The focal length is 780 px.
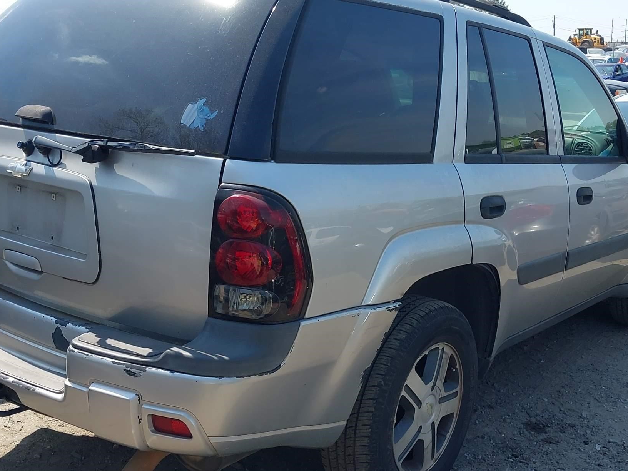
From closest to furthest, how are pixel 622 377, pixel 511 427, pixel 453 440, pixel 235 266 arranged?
1. pixel 235 266
2. pixel 453 440
3. pixel 511 427
4. pixel 622 377

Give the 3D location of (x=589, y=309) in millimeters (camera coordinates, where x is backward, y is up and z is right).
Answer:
(-5884, -570, 2123)

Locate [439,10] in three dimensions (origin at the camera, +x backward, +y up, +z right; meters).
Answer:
(-3.34, 0.96, 0.54)

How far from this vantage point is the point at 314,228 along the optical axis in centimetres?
247

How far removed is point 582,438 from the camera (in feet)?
12.8

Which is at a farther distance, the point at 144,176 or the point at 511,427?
the point at 511,427

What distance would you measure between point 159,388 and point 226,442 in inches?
11.0

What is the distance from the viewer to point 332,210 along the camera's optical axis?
253cm

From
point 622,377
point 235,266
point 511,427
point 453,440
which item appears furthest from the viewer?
point 622,377

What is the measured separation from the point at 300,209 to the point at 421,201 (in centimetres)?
66

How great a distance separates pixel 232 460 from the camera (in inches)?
103

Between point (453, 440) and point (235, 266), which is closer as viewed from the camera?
point (235, 266)

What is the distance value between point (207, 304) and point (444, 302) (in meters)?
1.15

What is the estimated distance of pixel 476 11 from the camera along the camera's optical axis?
3.68 meters

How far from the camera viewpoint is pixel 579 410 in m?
4.23

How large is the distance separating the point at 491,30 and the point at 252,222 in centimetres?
188

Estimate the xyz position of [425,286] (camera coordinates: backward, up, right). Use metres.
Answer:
(-3.26, -0.21, 0.47)

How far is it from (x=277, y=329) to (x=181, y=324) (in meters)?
0.32

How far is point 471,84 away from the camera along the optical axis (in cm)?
339

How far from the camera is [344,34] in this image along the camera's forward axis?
111 inches

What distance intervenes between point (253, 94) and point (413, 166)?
77 cm

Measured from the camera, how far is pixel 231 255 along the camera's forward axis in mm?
2389

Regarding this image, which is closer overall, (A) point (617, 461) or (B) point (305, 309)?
(B) point (305, 309)
